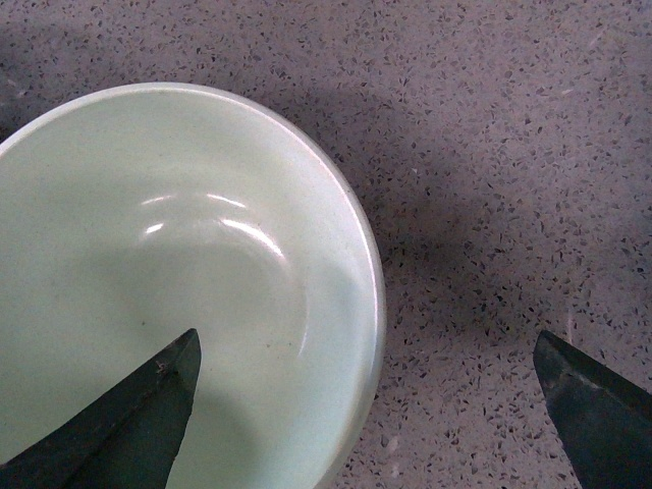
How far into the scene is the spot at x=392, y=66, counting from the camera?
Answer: 16.7 cm.
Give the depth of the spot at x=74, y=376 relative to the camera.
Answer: 14.2 cm.
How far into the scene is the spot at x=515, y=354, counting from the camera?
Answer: 14.8 cm.
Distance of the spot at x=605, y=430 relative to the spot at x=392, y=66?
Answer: 14.5 cm.
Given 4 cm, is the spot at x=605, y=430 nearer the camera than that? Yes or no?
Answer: No.
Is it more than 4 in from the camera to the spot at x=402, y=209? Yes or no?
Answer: Yes.
